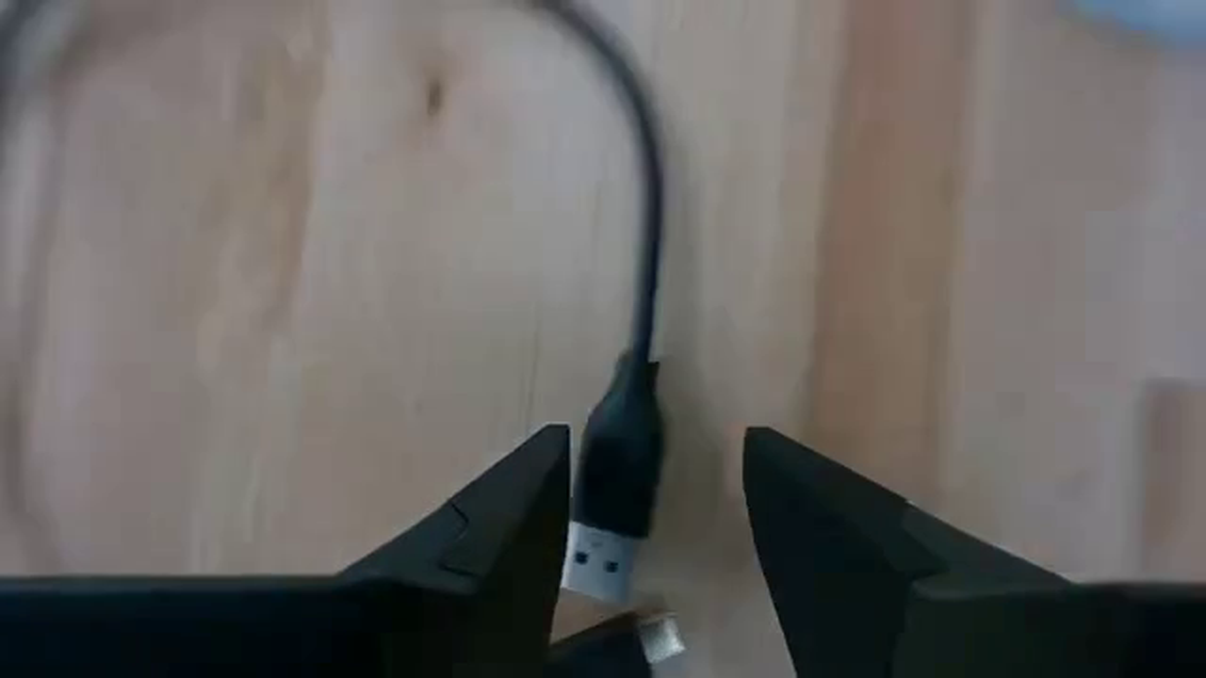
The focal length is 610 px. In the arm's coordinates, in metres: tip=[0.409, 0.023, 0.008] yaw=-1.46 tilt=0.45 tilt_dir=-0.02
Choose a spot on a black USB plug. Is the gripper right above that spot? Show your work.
Black USB plug: at (617, 494)
Where the gripper would land: (656, 446)
Gap right in the image ≈ -0.007 m
Gap up in the image ≈ -0.009 m
Image right, in the arm's axes = (cos(yaw), sin(yaw)) = (cos(-1.46), sin(-1.46)) = (0.111, -0.994)
Image up, in the arm's axes = (-sin(yaw), cos(yaw)) = (0.994, 0.111)
Move = gap right × image right + gap up × image up = -0.007 × (0.111, -0.994) + (-0.009) × (0.994, 0.111) = (-0.010, 0.006) m
Goal = tip + move = (0.409, 0.023) + (-0.010, 0.006) = (0.399, 0.029) m
Distance to move = √((-0.010)² + 0.006²) = 0.012 m
Lined up (within 0.02 m)? 0.012 < 0.02, so yes
